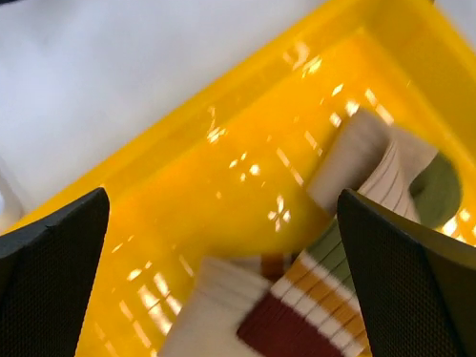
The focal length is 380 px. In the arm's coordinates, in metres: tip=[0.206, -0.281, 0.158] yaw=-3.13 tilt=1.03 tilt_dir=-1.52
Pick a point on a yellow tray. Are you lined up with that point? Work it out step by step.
Yellow tray: pixel (209, 181)
Going straight down, the gripper lands at: (236, 208)
Gap right in the picture ≈ -0.021 m
Gap up in the picture ≈ 0.020 m
Picture right, in the arm's axes = (cos(yaw), sin(yaw)) = (cos(-3.13), sin(-3.13)) = (-1.000, -0.012)
Picture up, in the arm's axes = (-sin(yaw), cos(yaw)) = (0.012, -1.000)
Move = gap right × picture right + gap up × picture up = -0.021 × (-1.000, -0.012) + 0.020 × (0.012, -1.000) = (0.021, -0.020) m
New position = tip + move = (0.206, -0.281) + (0.021, -0.020) = (0.227, -0.301) m
Length of the move = √(0.021² + (-0.020)²) = 0.029 m
Lined up (within 0.02 m)? 0.029 ≥ 0.02, so no
